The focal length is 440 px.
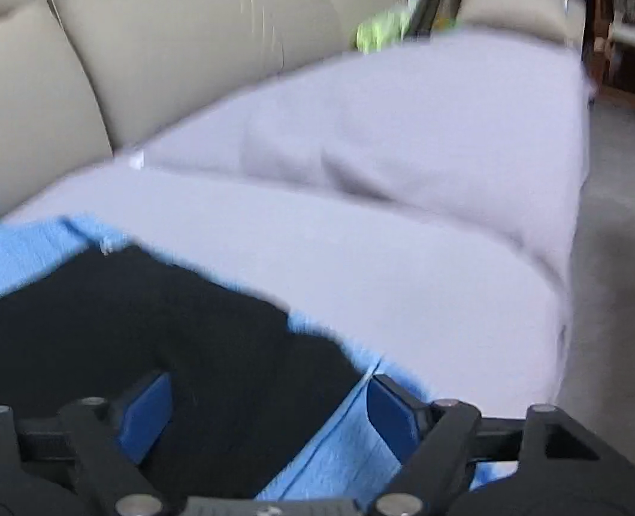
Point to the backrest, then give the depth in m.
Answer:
[169,27], 0.627 m

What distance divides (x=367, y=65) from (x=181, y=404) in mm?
754

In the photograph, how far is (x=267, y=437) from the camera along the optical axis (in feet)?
0.57

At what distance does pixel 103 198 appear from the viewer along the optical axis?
17.09 inches

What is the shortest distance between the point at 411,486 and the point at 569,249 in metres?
0.39

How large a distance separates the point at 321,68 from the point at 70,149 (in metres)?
0.50

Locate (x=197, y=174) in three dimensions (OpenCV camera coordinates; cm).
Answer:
(-13.5, -9.5, 49.4)

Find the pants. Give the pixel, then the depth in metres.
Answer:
[109, 332], 0.212 metres

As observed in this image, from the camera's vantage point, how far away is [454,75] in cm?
70.1

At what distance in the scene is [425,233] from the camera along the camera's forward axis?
1.103 ft

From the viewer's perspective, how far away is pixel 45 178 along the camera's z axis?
1.579 ft

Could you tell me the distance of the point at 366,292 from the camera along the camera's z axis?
0.926 feet

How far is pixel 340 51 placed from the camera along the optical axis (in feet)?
3.21

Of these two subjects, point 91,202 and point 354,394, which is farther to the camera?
point 91,202

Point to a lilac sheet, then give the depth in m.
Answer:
[366,247], 0.323 m

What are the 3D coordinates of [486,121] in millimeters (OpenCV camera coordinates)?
(217, -171, 528)

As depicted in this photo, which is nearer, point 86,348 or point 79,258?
point 86,348

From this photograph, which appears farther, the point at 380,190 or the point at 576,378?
the point at 576,378

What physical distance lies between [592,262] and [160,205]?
101.7 cm

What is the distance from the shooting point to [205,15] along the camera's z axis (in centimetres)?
68.5
